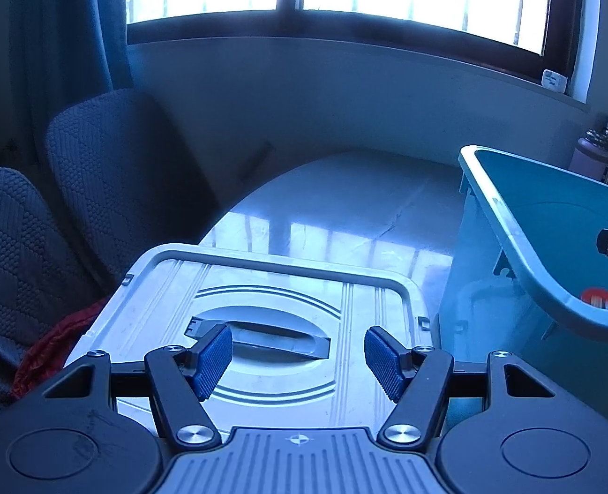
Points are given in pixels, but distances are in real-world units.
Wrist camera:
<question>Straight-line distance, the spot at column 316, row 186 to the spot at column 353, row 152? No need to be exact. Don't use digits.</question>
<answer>one hundred ninety-four millimetres</answer>
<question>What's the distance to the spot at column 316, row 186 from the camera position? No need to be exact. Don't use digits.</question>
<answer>five hundred eighty-two millimetres</answer>
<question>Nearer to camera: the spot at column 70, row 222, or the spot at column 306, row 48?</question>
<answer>the spot at column 70, row 222</answer>
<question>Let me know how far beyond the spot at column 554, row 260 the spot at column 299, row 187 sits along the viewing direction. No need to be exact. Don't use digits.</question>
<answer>two hundred seventy-nine millimetres</answer>
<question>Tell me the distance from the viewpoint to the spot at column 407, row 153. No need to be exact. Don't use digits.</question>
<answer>seven hundred seven millimetres</answer>
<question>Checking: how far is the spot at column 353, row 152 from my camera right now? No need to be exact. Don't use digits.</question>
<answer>seven hundred twenty-four millimetres</answer>
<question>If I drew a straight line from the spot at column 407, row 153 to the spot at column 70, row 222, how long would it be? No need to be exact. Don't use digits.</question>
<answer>six hundred eighty-five millimetres</answer>
